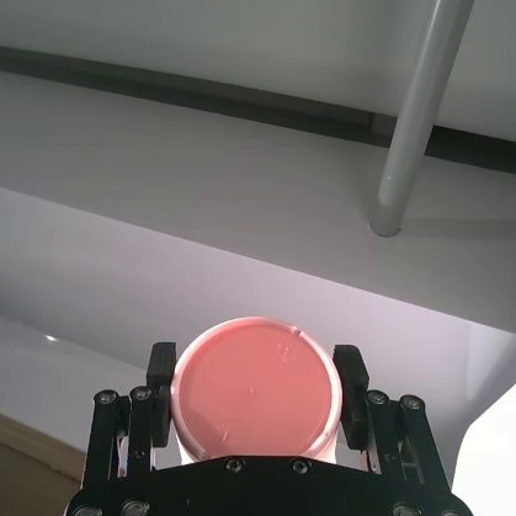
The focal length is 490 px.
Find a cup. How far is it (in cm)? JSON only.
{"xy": [254, 392], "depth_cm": 14.8}
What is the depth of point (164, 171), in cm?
89.1
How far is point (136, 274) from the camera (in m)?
0.909
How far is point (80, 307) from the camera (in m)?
1.109
